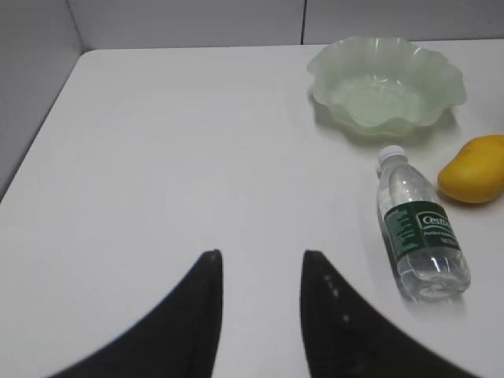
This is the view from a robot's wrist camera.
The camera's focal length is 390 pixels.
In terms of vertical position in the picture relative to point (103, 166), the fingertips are further down.
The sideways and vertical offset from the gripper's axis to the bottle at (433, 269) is 15 cm to the right and 12 cm down.
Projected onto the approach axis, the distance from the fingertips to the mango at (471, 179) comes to 29 cm.
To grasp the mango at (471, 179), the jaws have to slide right.
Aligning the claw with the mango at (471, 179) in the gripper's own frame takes 23 cm to the right and 8 cm down.
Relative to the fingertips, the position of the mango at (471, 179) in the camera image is higher.
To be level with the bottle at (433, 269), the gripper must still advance 19 cm.
